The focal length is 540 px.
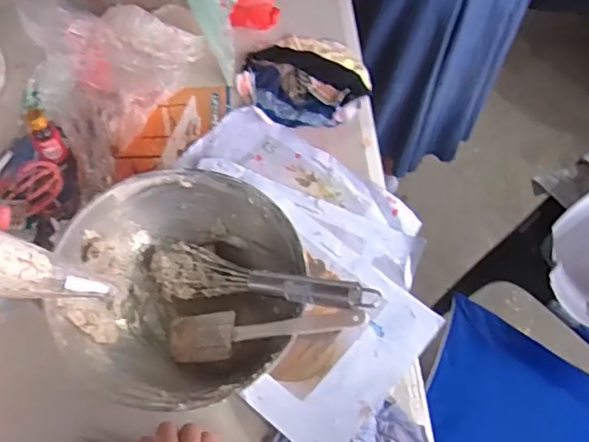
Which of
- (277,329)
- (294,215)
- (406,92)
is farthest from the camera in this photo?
(406,92)

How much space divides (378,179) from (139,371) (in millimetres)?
357

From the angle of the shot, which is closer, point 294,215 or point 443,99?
point 294,215

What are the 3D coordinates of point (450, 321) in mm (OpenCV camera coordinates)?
(239, 153, 830)

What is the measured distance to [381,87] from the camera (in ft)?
3.42

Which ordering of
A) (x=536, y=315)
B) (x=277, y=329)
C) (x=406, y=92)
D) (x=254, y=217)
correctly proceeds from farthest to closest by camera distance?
(x=536, y=315) > (x=406, y=92) > (x=254, y=217) > (x=277, y=329)

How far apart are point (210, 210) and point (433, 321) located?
0.900ft

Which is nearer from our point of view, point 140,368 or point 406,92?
point 140,368

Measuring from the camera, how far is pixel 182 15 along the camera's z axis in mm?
776

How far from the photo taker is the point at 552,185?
102.5cm

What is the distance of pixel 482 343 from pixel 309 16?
552 mm

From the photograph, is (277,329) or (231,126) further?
(231,126)

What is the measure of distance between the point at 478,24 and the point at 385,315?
55.1 cm

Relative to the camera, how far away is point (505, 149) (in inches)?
60.15

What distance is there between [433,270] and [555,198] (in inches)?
17.68

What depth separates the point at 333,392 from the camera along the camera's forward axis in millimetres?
537

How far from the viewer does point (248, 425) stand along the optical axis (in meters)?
0.53

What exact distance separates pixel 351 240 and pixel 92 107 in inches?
14.16

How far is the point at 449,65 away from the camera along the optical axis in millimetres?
939

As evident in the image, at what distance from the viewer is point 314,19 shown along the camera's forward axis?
2.675 ft

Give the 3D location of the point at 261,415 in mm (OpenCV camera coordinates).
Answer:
(-33, 191, 533)

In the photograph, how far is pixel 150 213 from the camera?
0.58m

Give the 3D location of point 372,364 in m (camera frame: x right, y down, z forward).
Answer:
(0.080, 0.146, 0.554)
